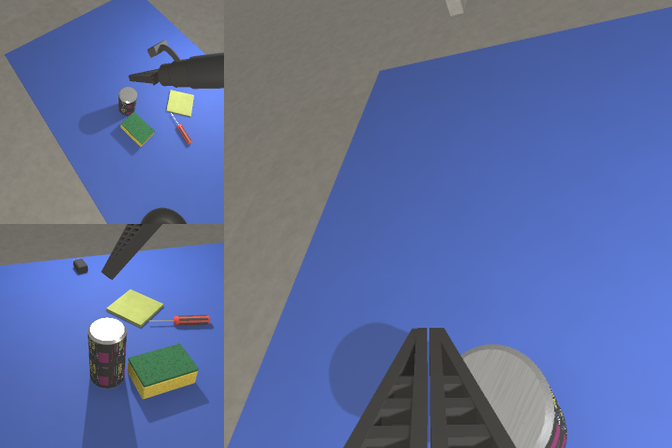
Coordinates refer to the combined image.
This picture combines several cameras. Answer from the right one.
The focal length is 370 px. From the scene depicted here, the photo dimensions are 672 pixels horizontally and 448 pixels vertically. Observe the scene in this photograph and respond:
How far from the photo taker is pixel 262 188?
6.909 ft

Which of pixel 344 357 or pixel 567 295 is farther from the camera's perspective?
pixel 344 357

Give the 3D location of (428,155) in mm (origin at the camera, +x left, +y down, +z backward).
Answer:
(27, -95, -511)

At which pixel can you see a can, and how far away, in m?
(518, 396), 0.203 m

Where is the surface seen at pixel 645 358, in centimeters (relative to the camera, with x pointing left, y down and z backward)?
(-15.7, 10.7, -30.2)

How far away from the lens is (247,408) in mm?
386

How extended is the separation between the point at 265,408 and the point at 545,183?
0.39 meters

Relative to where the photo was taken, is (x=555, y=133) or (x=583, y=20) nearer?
(x=555, y=133)

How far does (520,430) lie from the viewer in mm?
194

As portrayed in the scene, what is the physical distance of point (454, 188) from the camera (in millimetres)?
464

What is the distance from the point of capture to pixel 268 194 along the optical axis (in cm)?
205.3

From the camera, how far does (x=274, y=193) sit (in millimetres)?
2041

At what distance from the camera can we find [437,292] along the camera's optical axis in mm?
392

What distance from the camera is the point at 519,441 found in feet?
0.63

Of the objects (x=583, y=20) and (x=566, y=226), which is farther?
(x=583, y=20)

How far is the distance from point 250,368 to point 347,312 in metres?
1.34

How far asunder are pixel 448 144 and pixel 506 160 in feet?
0.31

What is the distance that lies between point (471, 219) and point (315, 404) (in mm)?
254
